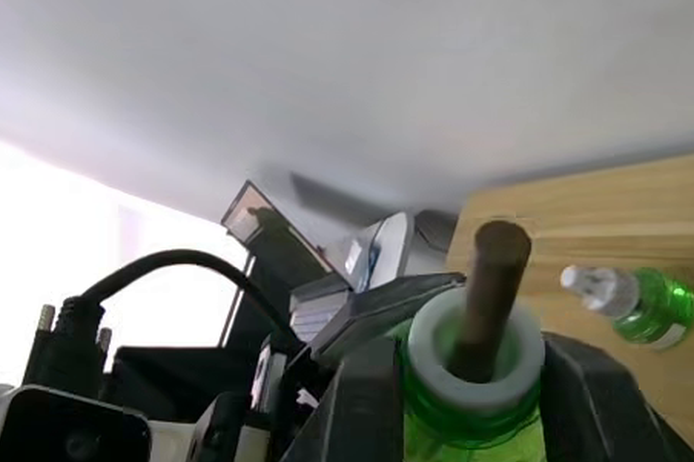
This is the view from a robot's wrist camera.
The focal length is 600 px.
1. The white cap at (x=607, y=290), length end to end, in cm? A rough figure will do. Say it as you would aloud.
Four centimetres.
